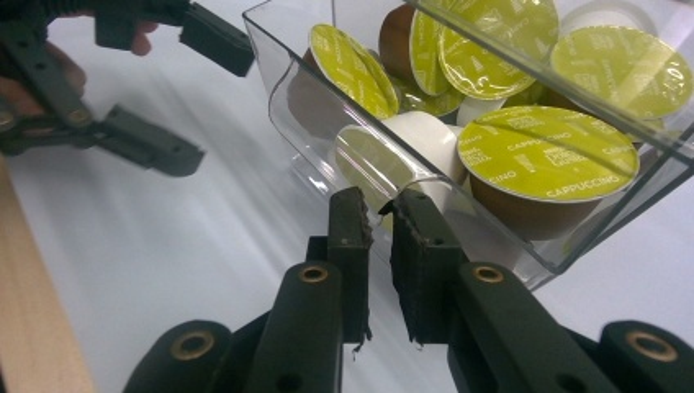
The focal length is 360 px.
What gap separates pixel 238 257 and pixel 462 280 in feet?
0.509

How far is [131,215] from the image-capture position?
0.709 ft

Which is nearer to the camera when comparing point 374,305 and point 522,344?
point 522,344

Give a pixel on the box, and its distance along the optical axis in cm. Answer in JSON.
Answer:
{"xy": [287, 90], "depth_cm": 14.7}

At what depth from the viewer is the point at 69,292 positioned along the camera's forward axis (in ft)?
0.632

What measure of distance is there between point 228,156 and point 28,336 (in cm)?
14.2

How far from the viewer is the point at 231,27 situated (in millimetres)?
196

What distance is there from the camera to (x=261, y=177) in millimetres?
227

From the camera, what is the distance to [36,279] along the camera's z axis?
199 mm

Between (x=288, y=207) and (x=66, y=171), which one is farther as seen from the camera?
(x=66, y=171)

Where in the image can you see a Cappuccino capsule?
(547, 151)

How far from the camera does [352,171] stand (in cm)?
12.4

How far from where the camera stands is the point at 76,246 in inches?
8.13

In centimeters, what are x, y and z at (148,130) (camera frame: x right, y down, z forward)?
(-8.3, -2.7, 14.8)

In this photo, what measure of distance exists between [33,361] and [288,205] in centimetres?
14.9

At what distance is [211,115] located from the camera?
0.847 ft

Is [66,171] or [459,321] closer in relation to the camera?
[459,321]

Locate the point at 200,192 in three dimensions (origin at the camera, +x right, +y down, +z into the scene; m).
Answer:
(-0.091, -0.002, 0.223)

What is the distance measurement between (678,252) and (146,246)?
0.969 feet
